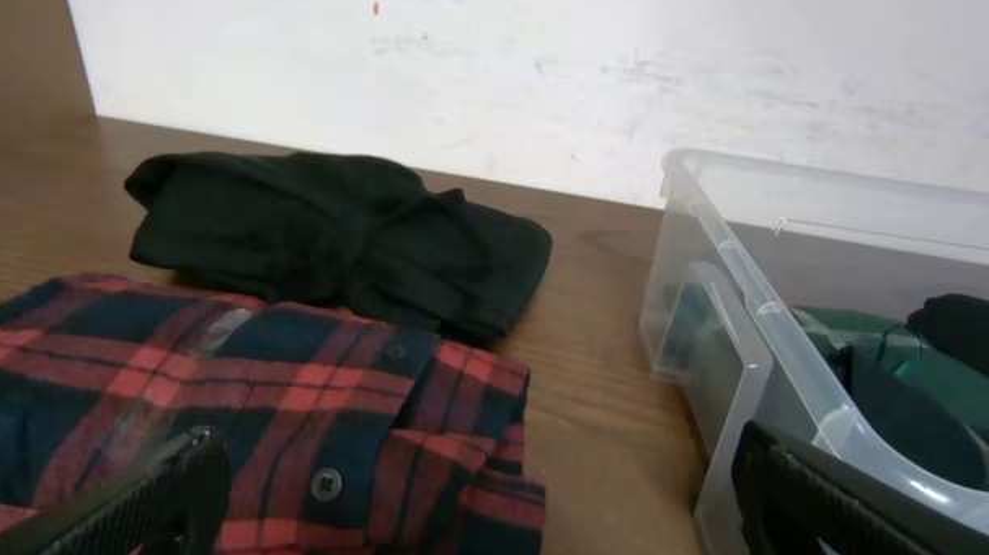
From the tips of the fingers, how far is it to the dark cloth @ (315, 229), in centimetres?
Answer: roughly 28.0 centimetres
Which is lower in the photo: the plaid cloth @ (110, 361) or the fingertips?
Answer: In the photo, the fingertips appear lower than the plaid cloth @ (110, 361).
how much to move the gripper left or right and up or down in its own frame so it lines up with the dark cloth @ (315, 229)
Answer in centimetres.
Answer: Go 10.2 centimetres left and 6.1 centimetres down.
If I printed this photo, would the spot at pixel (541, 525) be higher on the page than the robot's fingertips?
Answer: No.
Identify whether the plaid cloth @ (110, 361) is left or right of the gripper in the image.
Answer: left
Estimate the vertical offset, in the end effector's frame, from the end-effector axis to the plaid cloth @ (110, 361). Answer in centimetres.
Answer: You'd move 7.2 centimetres down.
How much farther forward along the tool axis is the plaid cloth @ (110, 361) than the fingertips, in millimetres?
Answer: Around 123 millimetres forward.
